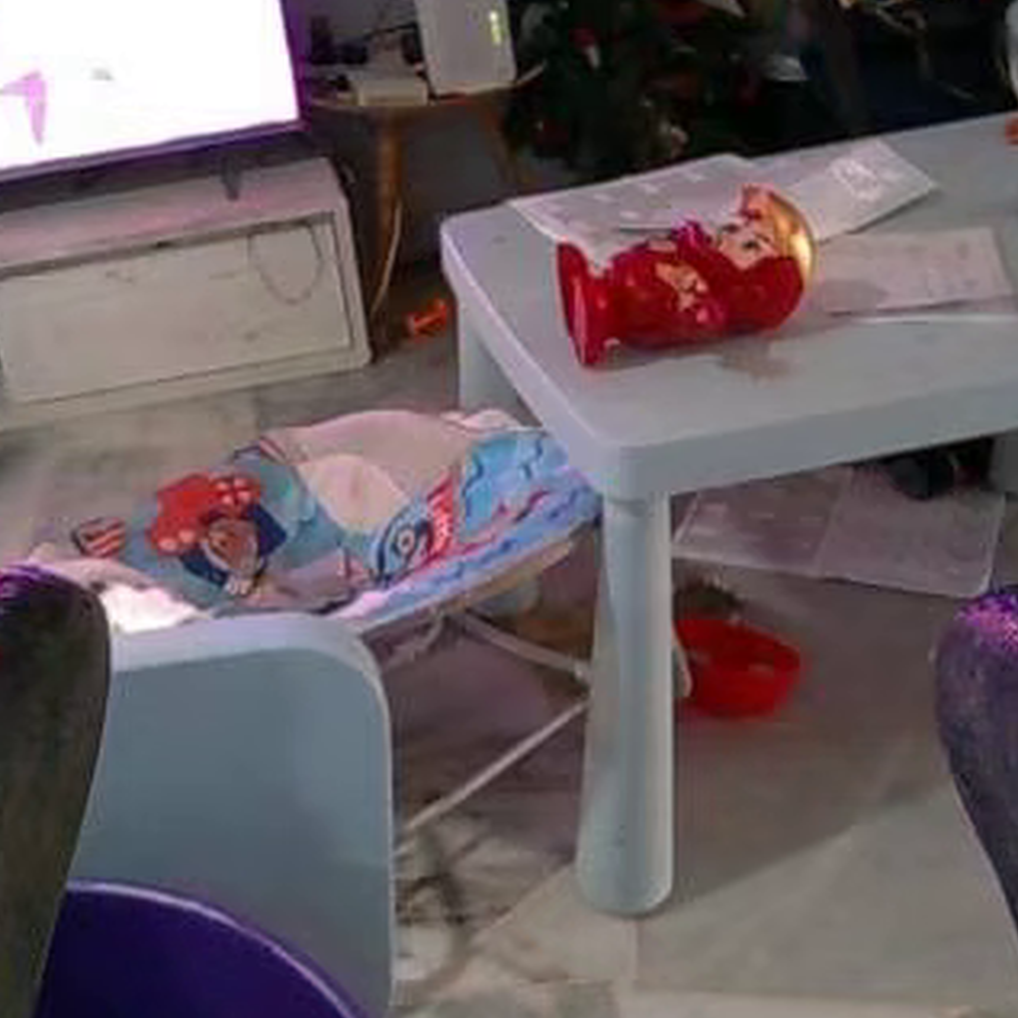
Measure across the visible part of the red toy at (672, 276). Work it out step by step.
Real size: about 17.9 cm
Endpoints: (564, 299), (810, 249)
Size in pixels = sqrt((810 - 564)^2 + (299 - 249)^2) = 251 px
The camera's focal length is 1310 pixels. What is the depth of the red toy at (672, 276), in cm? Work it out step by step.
Depth = focal length * real size / size in pixels = 1310 * 17.9 / 251 = 93.4 cm
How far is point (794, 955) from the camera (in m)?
1.06
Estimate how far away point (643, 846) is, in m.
1.08
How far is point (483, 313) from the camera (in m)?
1.10
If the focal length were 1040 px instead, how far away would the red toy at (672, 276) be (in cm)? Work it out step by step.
Depth = focal length * real size / size in pixels = 1040 * 17.9 / 251 = 74.2 cm
